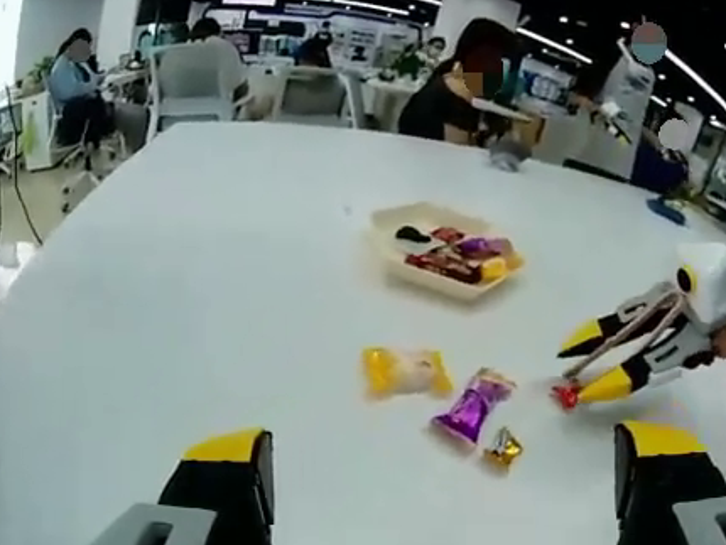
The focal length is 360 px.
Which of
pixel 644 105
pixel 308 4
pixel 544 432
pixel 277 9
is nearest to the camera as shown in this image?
pixel 544 432

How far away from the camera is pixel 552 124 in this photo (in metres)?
3.895

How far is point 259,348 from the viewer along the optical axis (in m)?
0.310

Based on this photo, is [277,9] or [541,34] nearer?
[277,9]

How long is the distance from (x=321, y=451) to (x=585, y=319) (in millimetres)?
365

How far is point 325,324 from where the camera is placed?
1.137 ft

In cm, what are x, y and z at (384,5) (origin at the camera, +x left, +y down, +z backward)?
(-11.0, -450.2, -486.5)

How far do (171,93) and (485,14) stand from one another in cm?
484.6

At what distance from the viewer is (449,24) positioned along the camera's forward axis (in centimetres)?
443.2

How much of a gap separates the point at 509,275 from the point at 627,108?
132.2cm

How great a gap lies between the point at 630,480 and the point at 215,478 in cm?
11.1

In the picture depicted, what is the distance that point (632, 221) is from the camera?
31.58 inches

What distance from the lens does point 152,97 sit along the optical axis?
1485 millimetres

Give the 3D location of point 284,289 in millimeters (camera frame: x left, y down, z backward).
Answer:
(86, 18, -383)

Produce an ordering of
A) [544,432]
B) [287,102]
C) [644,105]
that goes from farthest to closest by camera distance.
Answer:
1. [287,102]
2. [644,105]
3. [544,432]

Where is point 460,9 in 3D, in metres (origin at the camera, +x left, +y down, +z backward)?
(-1.249, -3.997, -4.205)

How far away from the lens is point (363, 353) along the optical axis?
31.8 centimetres

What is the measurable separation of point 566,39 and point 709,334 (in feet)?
19.663

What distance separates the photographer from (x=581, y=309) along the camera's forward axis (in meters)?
0.416

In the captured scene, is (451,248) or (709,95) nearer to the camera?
(451,248)

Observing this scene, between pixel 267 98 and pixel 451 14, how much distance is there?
4421 millimetres

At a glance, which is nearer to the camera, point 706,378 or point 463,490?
point 463,490

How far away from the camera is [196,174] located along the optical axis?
2.014 ft
